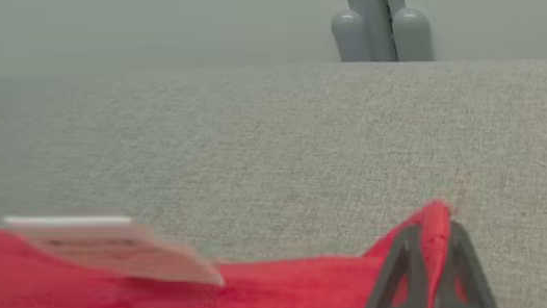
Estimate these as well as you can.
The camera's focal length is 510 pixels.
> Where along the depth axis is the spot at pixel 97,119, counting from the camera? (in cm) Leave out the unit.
28.4
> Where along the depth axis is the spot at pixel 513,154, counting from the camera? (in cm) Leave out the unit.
17.5
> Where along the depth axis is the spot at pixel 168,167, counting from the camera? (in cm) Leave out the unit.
22.9
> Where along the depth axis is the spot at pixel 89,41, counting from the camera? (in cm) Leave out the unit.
79.1
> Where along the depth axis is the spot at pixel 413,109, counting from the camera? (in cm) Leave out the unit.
21.7
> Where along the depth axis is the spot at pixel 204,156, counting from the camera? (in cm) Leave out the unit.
22.8
